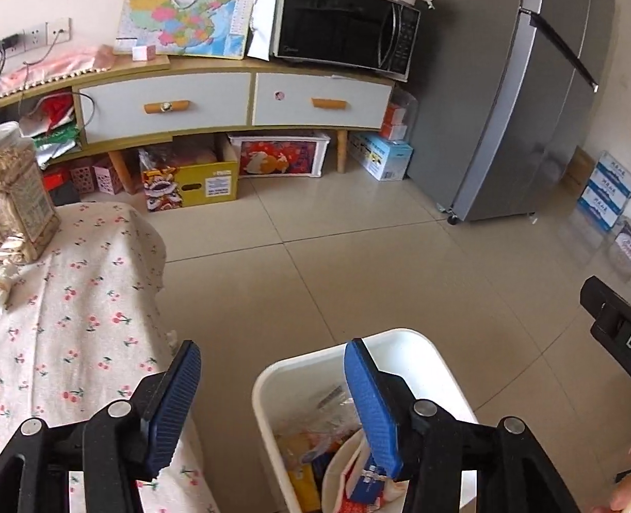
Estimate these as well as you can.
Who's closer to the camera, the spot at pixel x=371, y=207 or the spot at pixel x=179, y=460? The spot at pixel x=179, y=460
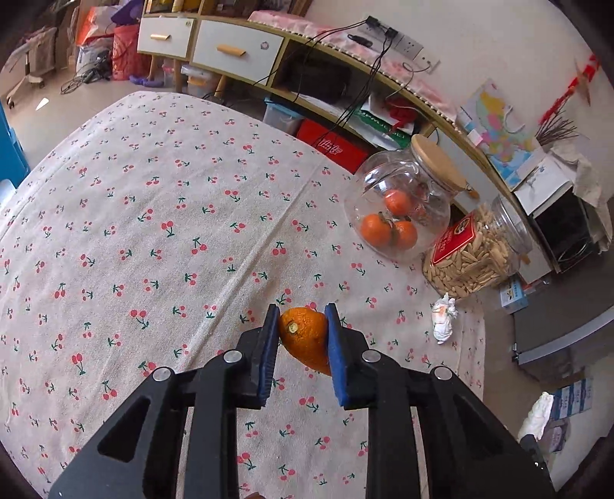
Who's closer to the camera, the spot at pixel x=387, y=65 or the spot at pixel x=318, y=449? The spot at pixel x=318, y=449
